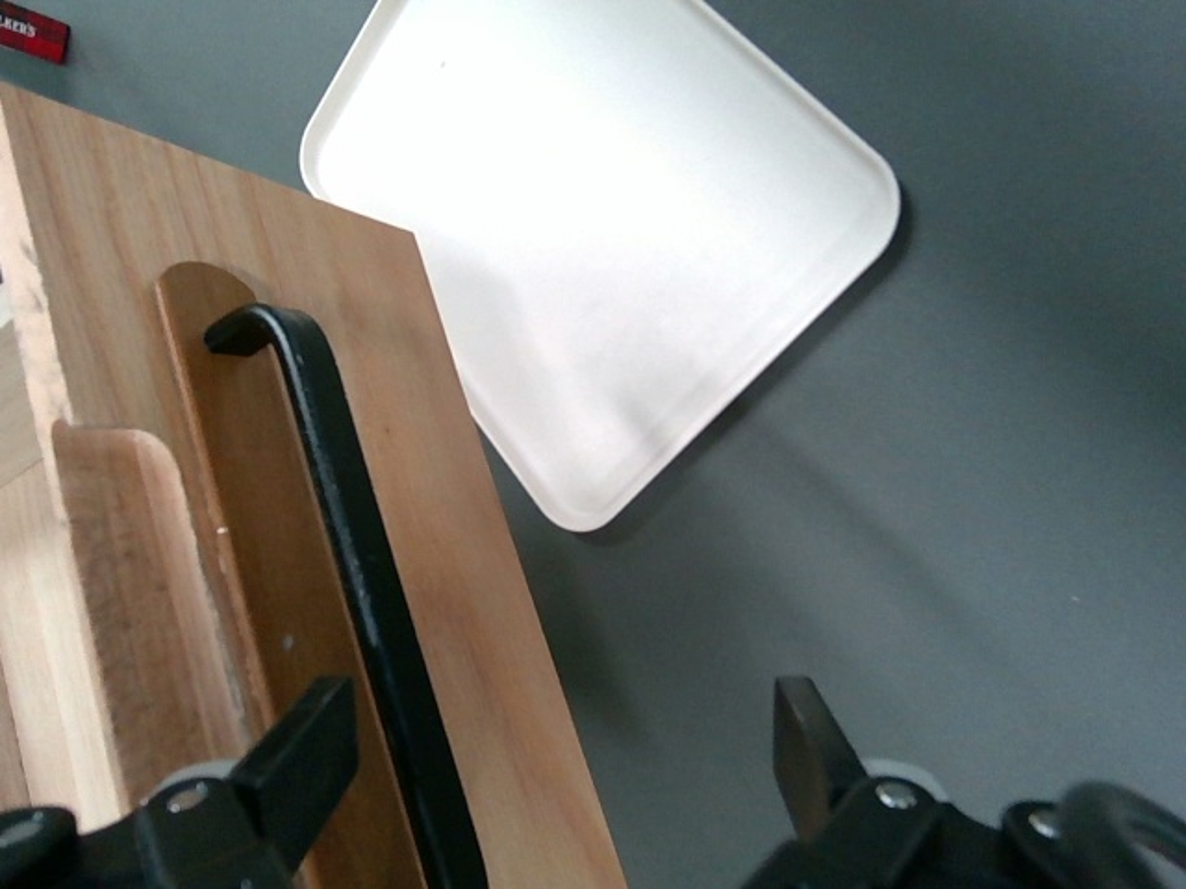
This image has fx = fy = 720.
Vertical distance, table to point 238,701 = 28.4 centimetres
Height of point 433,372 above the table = 17.5 centimetres
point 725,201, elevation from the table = 0.0 centimetres
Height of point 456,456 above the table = 17.7 centimetres
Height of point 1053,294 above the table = 0.0 centimetres
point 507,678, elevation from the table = 19.1 centimetres
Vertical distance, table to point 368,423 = 21.6 centimetres
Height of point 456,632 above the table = 20.8 centimetres
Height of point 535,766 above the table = 19.2 centimetres
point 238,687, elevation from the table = 28.4 centimetres
